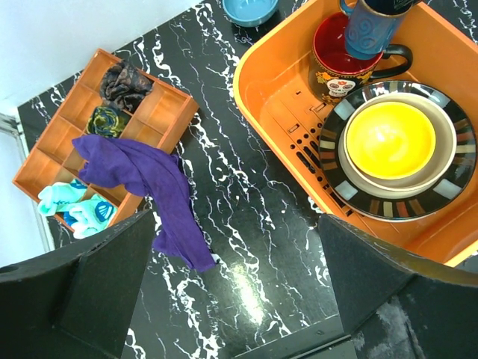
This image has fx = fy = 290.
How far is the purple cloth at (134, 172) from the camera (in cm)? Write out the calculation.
Physical span: about 28.5 cm
Edge pixels: (94, 135), (204, 239)
Apparent span = sqrt((204 - 94)^2 + (239 - 135)^2) = 151 px
Depth = focal length * physical span / apparent span = 290 * 28.5 / 151 = 54.7 cm
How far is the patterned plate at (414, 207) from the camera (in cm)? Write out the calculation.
Physical span: about 22.2 cm
Edge pixels: (397, 81), (397, 221)
Apparent span = 221 - 81 = 140 px
Depth = focal length * physical span / apparent span = 290 * 22.2 / 140 = 46.0 cm
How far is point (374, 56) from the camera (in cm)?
41.6
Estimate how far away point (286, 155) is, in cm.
53.5
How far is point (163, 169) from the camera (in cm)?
56.4
